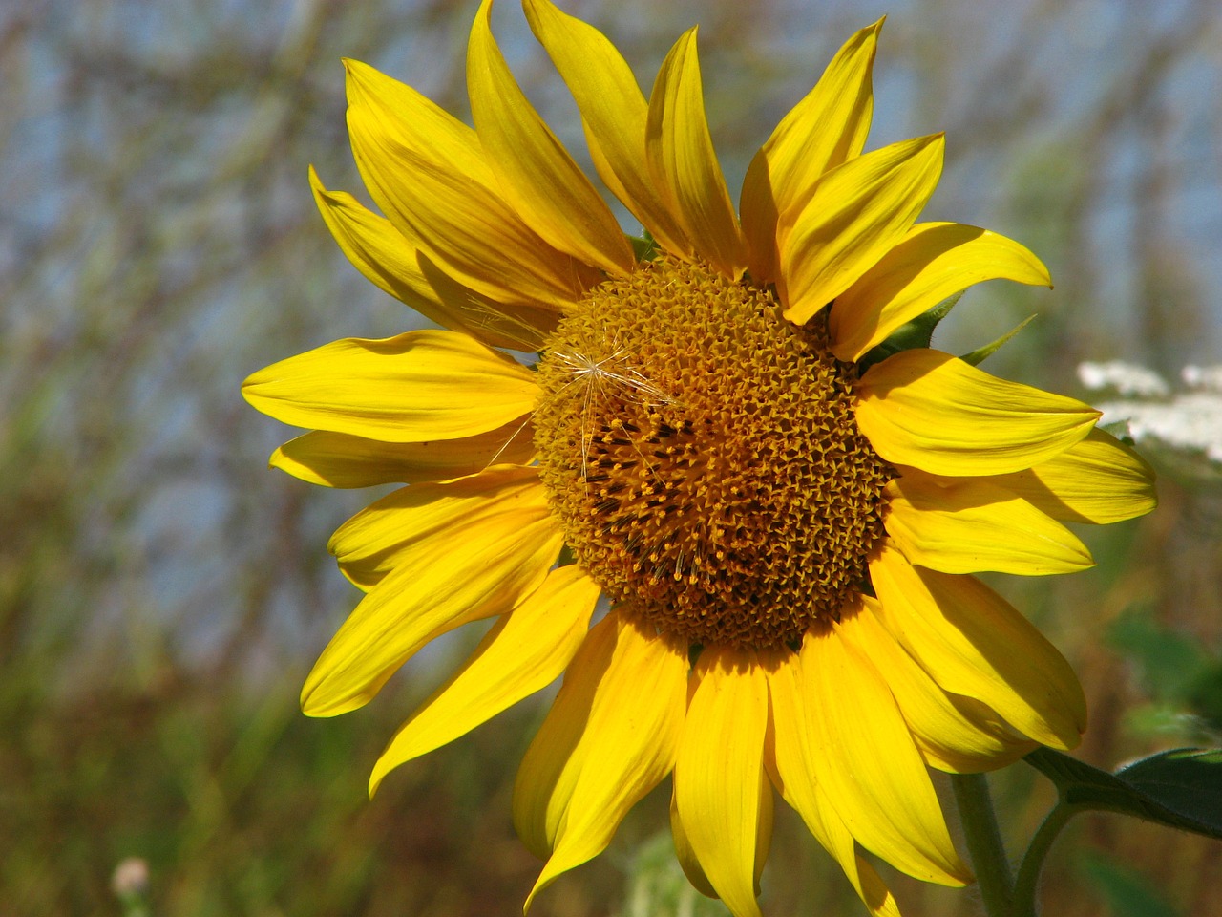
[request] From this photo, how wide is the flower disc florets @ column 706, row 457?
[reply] 5.1 centimetres
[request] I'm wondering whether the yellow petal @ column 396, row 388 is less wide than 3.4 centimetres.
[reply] yes
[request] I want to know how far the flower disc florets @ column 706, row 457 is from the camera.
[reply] 21.0 centimetres
